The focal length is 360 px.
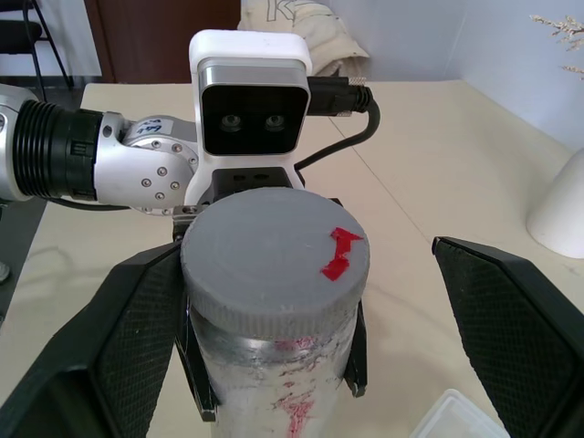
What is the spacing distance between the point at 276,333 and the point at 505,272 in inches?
1.89

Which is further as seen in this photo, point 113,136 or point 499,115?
point 499,115

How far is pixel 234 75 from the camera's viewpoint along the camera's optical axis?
4.95 inches

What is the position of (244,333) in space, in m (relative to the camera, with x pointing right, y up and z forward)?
(-0.010, -0.026, 0.078)

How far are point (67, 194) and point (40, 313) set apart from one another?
0.15 m

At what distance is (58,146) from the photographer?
19.1 centimetres

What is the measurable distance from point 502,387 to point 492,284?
0.02 metres

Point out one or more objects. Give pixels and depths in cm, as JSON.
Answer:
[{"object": "box", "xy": [452, 414], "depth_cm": 25.6}, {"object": "lid", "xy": [274, 252], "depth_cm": 8.6}]

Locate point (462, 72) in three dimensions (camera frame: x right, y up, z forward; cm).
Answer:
(39.5, 32.3, 81.8)

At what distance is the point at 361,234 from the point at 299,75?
0.230ft

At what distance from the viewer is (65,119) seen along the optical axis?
0.649ft

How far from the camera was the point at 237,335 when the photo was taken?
0.264 ft

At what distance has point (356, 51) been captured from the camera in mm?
1114

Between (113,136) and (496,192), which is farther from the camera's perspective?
(496,192)

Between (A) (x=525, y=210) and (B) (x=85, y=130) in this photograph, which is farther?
(A) (x=525, y=210)

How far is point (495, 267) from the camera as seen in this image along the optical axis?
0.07m

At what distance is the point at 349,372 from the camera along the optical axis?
0.12 meters

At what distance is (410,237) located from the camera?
40.2cm
